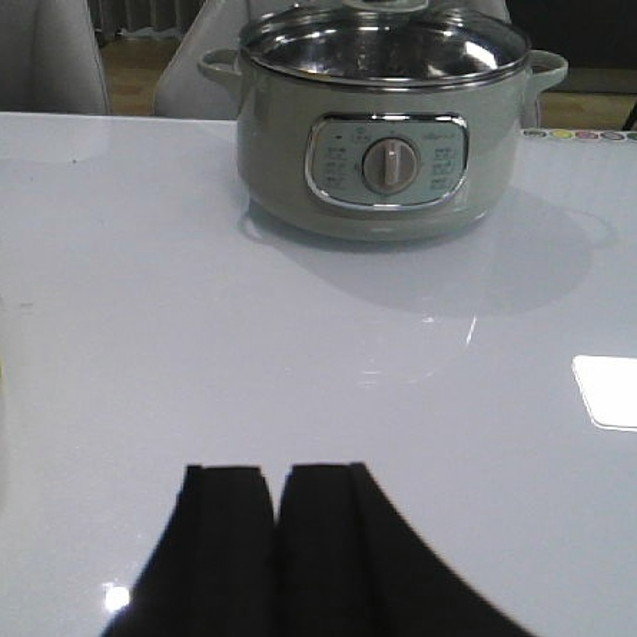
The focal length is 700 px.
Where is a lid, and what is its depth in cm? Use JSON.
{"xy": [348, 43], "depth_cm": 65.1}
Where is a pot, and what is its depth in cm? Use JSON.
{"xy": [380, 115], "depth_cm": 50.3}
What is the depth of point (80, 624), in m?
0.32
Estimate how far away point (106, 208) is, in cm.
65.1
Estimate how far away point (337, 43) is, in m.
0.65
